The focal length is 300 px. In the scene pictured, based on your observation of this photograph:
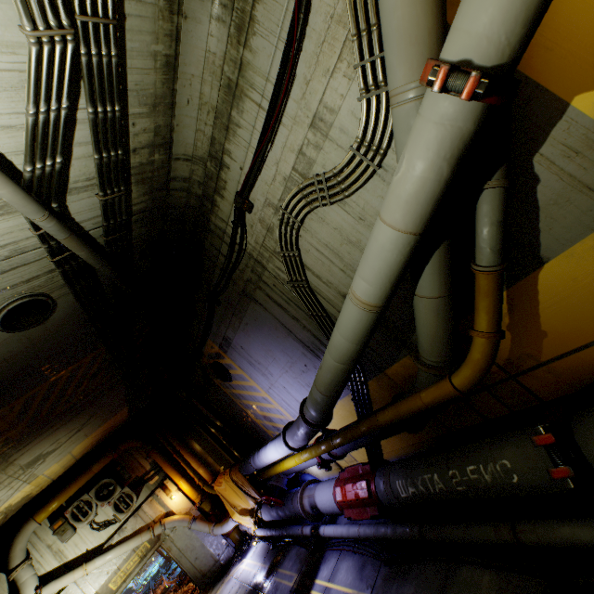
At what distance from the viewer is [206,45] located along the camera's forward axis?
13.3ft

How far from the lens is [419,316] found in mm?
3635

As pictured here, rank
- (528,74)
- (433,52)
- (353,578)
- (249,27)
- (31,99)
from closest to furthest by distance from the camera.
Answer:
(433,52), (528,74), (31,99), (249,27), (353,578)

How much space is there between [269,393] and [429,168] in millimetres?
7355

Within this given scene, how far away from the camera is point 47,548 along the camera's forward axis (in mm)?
10578

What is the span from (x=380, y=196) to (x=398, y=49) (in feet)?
5.30

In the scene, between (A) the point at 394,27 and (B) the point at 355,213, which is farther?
(B) the point at 355,213

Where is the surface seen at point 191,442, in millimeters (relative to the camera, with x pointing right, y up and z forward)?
(-4736, -6530, 13352)

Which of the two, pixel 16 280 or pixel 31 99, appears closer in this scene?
pixel 31 99

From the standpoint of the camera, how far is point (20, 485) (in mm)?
9375

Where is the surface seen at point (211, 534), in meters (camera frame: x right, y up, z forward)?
(-3.33, -9.20, 11.52)

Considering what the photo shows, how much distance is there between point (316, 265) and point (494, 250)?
8.96 feet

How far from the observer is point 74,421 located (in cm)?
926

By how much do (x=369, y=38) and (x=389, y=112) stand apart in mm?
717

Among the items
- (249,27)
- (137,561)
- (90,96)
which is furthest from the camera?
(137,561)

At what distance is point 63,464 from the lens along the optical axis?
1102cm

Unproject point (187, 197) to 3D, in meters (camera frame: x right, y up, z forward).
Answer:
(-2.16, 1.98, 5.89)

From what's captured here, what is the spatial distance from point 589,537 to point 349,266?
12.5 feet

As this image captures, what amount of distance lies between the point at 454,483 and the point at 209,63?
22.1ft

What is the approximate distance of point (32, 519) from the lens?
1033 centimetres

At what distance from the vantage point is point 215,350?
8906 mm

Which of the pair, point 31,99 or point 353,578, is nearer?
point 31,99

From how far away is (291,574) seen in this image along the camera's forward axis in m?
7.13
